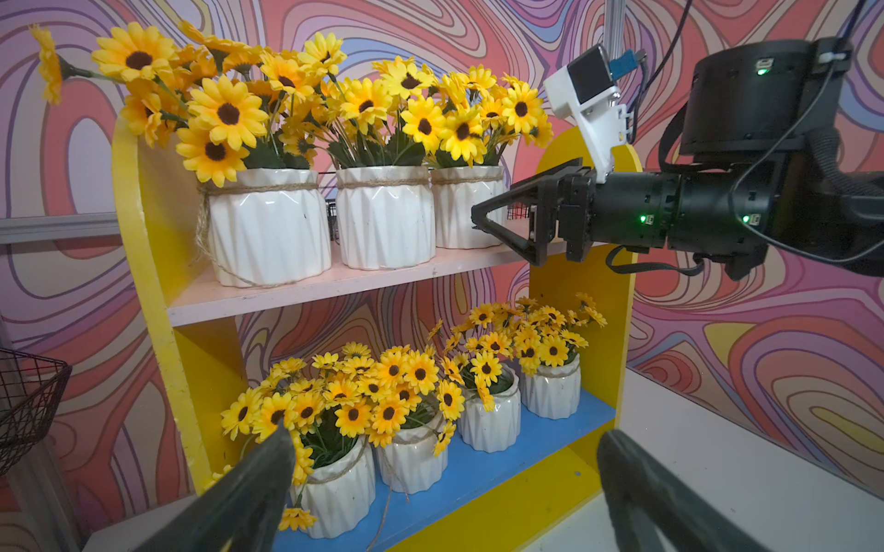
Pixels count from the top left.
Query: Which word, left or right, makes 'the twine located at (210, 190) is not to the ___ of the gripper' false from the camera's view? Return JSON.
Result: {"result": "left"}
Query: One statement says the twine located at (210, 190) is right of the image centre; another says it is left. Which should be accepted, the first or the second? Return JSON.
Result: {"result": "the second"}
